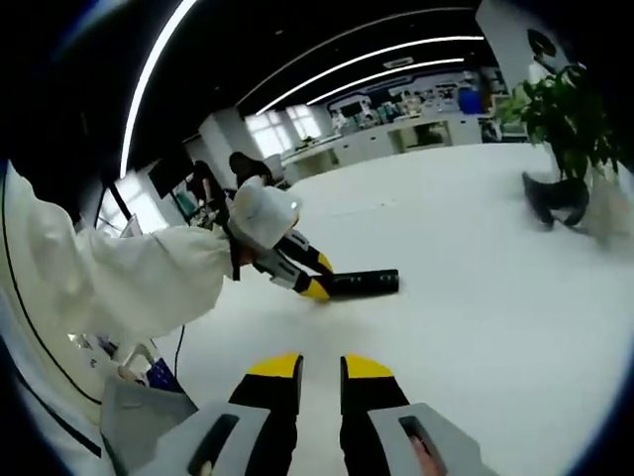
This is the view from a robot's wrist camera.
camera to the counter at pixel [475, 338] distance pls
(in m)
0.2 meters

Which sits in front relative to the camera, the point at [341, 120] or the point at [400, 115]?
the point at [400, 115]

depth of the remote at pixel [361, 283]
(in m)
0.3 meters

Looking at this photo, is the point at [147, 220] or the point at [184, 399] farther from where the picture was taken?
the point at [147, 220]

